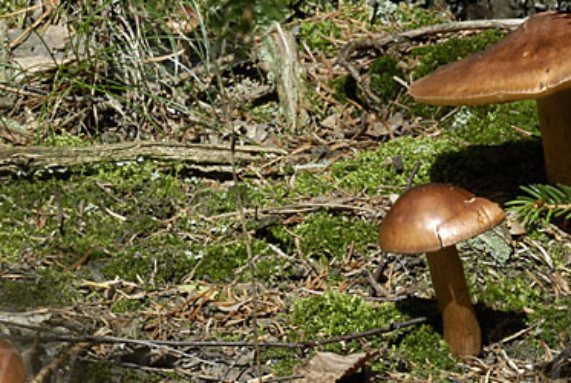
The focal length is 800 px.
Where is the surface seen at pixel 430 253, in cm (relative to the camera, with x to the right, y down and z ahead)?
(53, 23, 290)

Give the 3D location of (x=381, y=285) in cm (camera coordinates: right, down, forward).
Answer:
(40, 39, 331)

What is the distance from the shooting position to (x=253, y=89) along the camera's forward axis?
4646mm

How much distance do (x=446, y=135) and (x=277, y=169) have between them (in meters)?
0.89

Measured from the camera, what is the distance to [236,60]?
4702 mm

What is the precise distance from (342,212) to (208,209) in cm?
65

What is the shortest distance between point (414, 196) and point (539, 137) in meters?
1.59

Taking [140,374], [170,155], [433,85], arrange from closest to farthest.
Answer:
[140,374], [433,85], [170,155]

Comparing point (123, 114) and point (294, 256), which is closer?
point (294, 256)

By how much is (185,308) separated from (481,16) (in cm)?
264

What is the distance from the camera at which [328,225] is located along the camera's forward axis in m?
3.62

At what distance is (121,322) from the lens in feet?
10.4

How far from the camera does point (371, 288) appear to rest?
3.32 meters

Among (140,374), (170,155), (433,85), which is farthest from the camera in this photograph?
(170,155)

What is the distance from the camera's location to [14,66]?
4.59 meters

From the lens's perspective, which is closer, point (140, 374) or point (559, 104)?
point (140, 374)

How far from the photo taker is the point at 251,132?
445 centimetres

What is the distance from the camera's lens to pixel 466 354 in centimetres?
293

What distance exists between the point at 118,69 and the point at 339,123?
50.2 inches

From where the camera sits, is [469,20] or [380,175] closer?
[380,175]

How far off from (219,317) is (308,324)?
0.37 m

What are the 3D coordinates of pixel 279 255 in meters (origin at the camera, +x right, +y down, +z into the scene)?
(-0.03, 0.28, 3.53)

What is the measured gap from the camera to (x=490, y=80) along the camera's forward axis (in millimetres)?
3228
